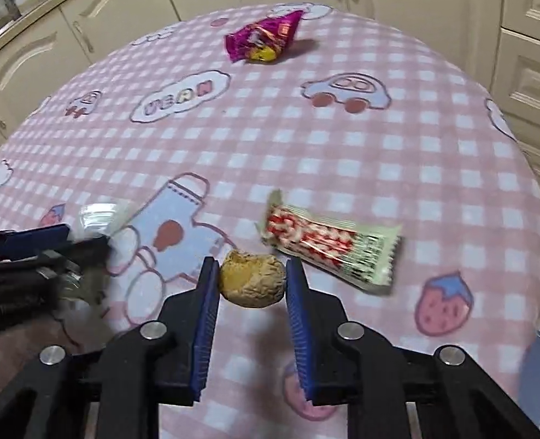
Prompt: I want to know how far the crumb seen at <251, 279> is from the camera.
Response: It's 119mm away.

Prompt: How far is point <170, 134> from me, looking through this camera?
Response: Point <170, 134> sits about 249mm away.

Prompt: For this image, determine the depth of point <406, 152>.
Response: Somewhere near 184mm.

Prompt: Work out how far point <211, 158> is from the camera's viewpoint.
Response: I'd estimate 221mm.

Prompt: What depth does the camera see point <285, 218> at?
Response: The depth is 164mm.

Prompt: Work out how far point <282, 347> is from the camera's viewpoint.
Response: 142mm.

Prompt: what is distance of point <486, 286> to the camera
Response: Close to 130mm.

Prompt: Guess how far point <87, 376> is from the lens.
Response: I'd estimate 68mm.

